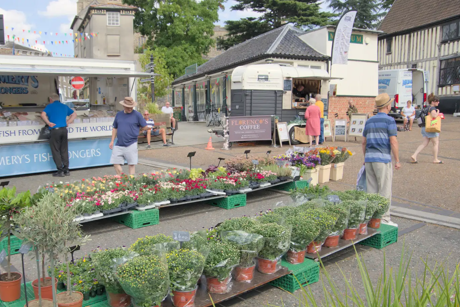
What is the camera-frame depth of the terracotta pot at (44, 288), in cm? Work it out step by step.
Edge pixels: (31, 285), (57, 285)
Physical size across the view ≈ 20.3 cm
Apparent size = 57 − 31 = 26 px
Focal length ≈ 410 px
Distance = focal length × physical size / apparent size = 410 × 20.3 / 26 = 320.1 cm
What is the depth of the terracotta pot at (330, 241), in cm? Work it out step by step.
Edge pixels: (323, 243), (338, 243)
Physical size across the view ≈ 16.8 cm
Apparent size = 338 − 323 = 15 px
Distance = focal length × physical size / apparent size = 410 × 16.8 / 15 = 459.2 cm
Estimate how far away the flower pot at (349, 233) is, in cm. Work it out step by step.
Edge pixels: (343, 234), (356, 234)
Physical size across the view ≈ 16.4 cm
Apparent size = 356 − 343 = 13 px
Distance = focal length × physical size / apparent size = 410 × 16.4 / 13 = 517.2 cm
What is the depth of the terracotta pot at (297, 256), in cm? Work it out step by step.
Edge pixels: (286, 257), (304, 257)
Physical size across the view ≈ 18.4 cm
Apparent size = 304 − 286 = 18 px
Distance = focal length × physical size / apparent size = 410 × 18.4 / 18 = 419.1 cm
